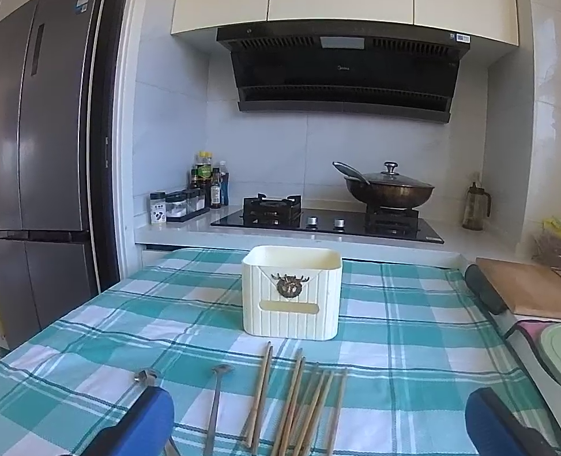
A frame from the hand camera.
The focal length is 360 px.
1. What's the distance from my viewpoint to the wooden cutting board near (538,297)? Measure in centimetres.
The depth is 53 cm.
2. The surface at (313,184) — depth? Measure in centimetres.
It's 154 cm away.
3. What distance is there between the gas hob near (330,222) and the lidded wok near (391,191)? Measure in centimetres.
Just about 23 cm.
4. From this vantage point, how far off is the cream utensil holder near (291,291)? Measure in centimetres.
54 cm or so.
5. Camera-to-surface at (198,328) range? Measure in centimetres.
I'd say 59 cm.
6. Is the gas hob near (330,222) less than 300 cm away from where the picture was taken? Yes or no?
yes
